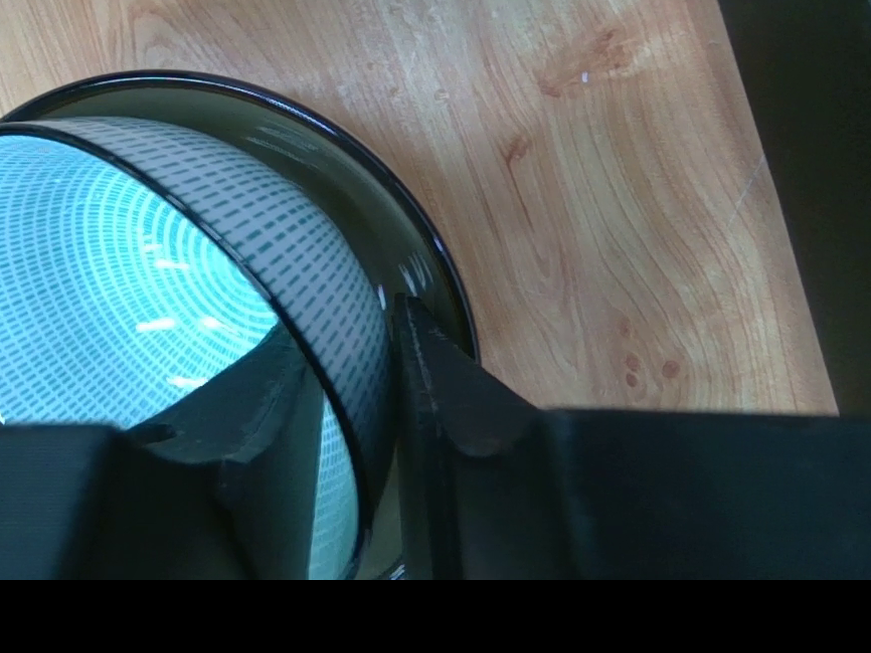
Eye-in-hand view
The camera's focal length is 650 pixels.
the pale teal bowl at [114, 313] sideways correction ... left 6 centimetres
